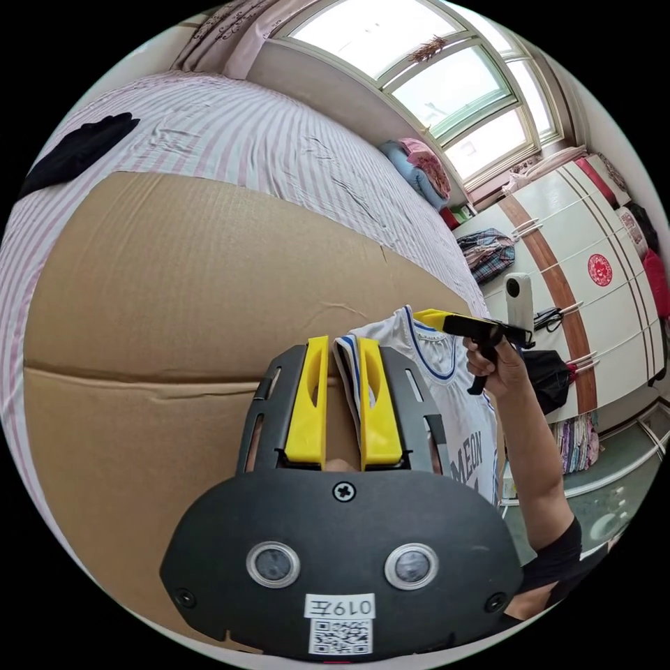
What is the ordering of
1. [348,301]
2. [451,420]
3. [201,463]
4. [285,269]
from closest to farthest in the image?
1. [201,463]
2. [285,269]
3. [348,301]
4. [451,420]

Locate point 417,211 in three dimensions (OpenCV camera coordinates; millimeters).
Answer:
(528, -851, 1085)

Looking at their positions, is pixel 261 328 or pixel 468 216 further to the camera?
pixel 468 216

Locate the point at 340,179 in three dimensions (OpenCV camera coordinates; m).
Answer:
(0.008, -0.562, 0.557)

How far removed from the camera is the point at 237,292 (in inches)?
7.97

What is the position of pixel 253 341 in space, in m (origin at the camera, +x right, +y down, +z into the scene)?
(-0.091, 0.002, 0.199)

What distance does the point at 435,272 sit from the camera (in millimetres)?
784

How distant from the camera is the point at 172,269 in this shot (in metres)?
0.16

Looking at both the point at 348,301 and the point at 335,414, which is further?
the point at 348,301

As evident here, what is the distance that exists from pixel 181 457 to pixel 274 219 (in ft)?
1.09

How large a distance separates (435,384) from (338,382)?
0.896 ft

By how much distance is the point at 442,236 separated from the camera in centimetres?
133.2

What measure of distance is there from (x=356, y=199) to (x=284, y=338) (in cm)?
59.5

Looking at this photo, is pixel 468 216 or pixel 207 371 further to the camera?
pixel 468 216

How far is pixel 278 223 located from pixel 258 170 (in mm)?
219

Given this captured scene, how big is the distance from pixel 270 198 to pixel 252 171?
0.465 feet

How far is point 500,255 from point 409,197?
1.68m

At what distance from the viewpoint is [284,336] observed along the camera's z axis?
0.22 metres

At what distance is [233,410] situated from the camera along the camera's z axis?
0.17 m

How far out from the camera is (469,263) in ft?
6.81

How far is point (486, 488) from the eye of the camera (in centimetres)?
46.1

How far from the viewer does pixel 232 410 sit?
164mm

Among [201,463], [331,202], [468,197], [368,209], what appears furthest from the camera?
[468,197]
